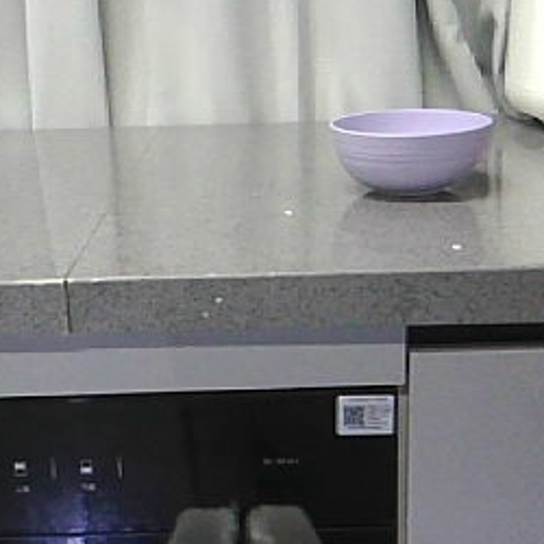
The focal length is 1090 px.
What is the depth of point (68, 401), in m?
0.765
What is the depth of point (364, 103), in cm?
132.5
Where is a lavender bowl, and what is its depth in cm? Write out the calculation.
Location: (399, 151)
Opposite edges: (338, 152), (486, 152)
Span in the image = 486 - 338 = 148 px
Real span ≈ 11.9 cm
Depth = focal length · real span / span in the image = 1090 · 11.9 / 148 = 87.6 cm
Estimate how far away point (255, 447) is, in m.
0.775
